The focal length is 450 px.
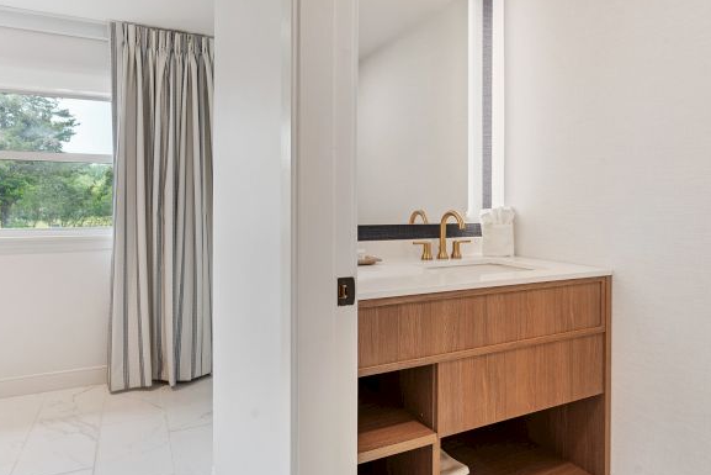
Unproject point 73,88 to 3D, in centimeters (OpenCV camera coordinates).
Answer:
(-183, -97, 289)

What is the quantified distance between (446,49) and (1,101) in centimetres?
275

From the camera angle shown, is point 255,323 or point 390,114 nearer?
point 255,323

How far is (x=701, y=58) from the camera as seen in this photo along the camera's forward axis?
134 cm

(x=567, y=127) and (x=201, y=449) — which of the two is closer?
(x=567, y=127)

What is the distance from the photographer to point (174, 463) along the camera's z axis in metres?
2.04

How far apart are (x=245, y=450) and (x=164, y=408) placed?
4.92ft

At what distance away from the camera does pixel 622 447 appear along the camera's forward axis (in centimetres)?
161

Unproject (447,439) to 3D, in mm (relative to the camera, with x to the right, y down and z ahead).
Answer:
(400, 875, 1946)

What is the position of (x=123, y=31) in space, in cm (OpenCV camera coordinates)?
(-147, -130, 282)

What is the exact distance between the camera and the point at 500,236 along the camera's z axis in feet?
6.50

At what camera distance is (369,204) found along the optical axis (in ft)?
6.38

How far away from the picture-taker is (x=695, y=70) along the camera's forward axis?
1.35 meters

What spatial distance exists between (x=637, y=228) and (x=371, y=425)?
1103 mm

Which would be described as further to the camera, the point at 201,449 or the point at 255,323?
the point at 201,449

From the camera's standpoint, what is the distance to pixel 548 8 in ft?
5.99

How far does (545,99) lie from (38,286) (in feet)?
10.1

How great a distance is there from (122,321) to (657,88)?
3003 mm

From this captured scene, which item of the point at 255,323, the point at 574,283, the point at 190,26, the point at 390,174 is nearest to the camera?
the point at 255,323

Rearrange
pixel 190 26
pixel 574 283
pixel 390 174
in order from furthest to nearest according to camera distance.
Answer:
1. pixel 190 26
2. pixel 390 174
3. pixel 574 283

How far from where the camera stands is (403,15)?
204 cm

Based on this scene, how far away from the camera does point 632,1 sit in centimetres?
152

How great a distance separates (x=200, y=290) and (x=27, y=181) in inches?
50.8
